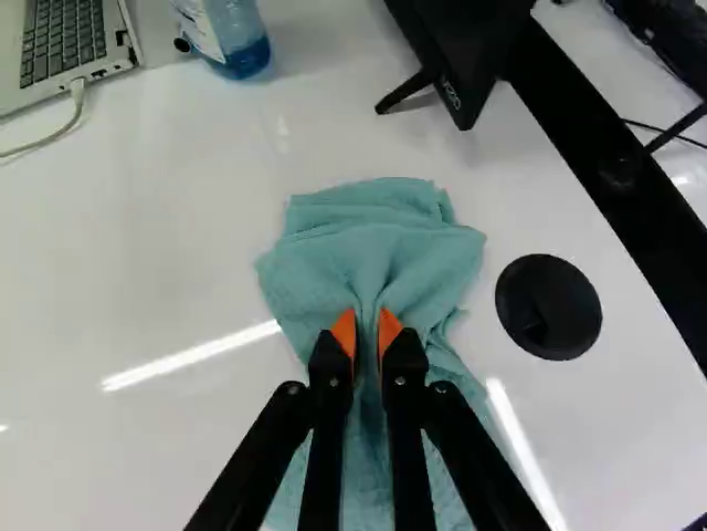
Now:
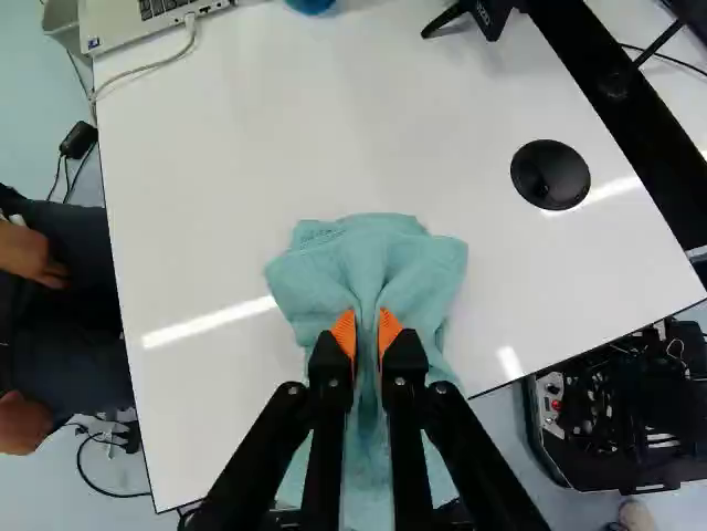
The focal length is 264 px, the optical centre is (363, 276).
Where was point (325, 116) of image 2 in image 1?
[246, 221]
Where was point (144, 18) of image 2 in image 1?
[22, 85]
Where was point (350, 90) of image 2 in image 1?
[282, 183]
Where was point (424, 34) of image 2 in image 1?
[380, 110]
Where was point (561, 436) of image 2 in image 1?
hidden
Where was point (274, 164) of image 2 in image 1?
[168, 293]
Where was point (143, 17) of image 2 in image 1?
[21, 83]
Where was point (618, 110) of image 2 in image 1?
[625, 203]
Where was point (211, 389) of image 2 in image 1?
out of view
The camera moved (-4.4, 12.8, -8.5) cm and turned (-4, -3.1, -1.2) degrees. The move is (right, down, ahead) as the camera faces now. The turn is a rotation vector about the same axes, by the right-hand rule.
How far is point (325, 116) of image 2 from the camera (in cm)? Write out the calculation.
In image 1: (246, 221)
Lens distortion: small
Corrected for the turn = (246, 221) rotated by (4, 3.1, 1.2) degrees = (262, 201)
Disparity in y = 201 - 116 = 85 px
Pixels from centre = 201 - 276 = -75 px
Depth = (focal length * move down - pixels from centre * move ahead) / disparity = (264 * 12.8 - (-75) * (-8.5)) / 85 = (3379.2 - 637.5) / 85 = 2741.7 / 85 = 32.3 cm
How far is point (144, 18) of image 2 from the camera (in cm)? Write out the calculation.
In image 1: (22, 85)
Lens distortion: too large to triangulate
Depth by eye ≈ 35.6 cm
